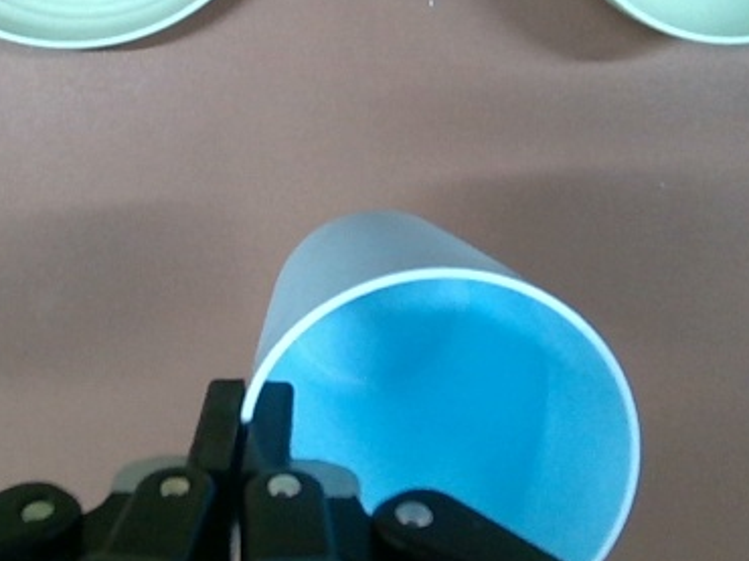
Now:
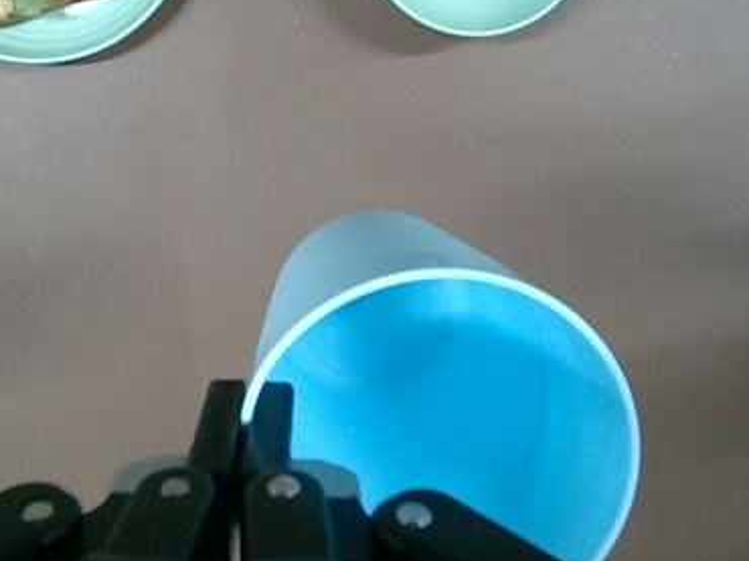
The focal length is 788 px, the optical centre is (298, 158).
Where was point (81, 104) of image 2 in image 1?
[118, 107]
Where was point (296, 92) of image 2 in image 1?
[423, 105]
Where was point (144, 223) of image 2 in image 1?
[198, 277]
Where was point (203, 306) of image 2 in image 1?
hidden
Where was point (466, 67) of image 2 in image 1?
[668, 83]
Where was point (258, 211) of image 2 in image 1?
hidden
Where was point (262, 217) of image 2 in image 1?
hidden
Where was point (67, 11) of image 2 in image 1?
out of view
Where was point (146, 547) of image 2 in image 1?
on the gripper
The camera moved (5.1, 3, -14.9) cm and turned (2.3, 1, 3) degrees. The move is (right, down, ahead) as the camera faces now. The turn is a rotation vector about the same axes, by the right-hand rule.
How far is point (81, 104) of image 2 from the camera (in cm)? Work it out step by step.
In image 1: (118, 107)
Lens distortion: small
Without the rotation = (118, 107) rotated by (-2.3, -1, -3) degrees = (102, 148)
Parallax in y = 148 - 104 = 44 px
Pixels from centre = 148 - 158 = -10 px
Depth = (focal length * move down - pixels from centre * move ahead) / parallax = (788 * 3 - (-10) * (-14.9)) / 44 = (2364 - 149) / 44 = 2215 / 44 = 50.3 cm
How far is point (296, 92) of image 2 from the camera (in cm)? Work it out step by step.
In image 1: (423, 105)
Lens distortion: small
Without the rotation = (423, 105) rotated by (-2.3, -1, -3) degrees = (407, 131)
Parallax in x = 407 - 296 = 111 px
Pixels from centre = 407 - 298 = 109 px
Depth = (focal length * move right - pixels from centre * move ahead) / parallax = (788 * 5.1 - 109 * (-14.9)) / 111 = (4018.8 - (-1624.1)) / 111 = 5642.9 / 111 = 50.8 cm
